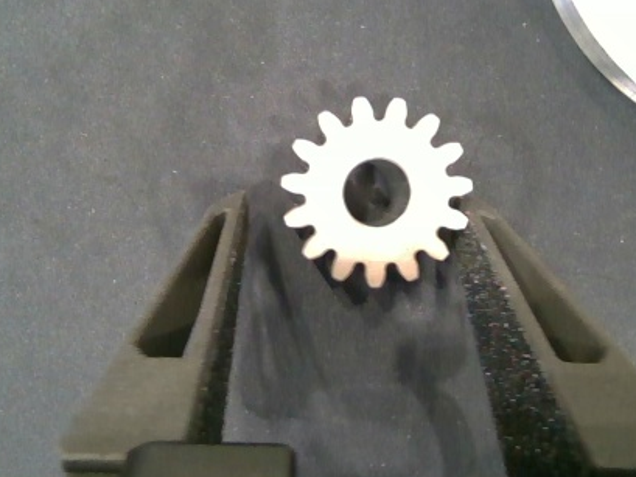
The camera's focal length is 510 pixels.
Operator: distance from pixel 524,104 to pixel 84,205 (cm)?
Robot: 12.3
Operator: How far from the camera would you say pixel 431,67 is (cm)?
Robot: 13.6
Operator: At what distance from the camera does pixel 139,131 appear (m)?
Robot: 0.132
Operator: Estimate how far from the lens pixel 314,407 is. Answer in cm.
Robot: 14.4
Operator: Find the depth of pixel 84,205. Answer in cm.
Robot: 13.4
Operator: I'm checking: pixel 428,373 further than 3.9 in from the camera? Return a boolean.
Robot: true
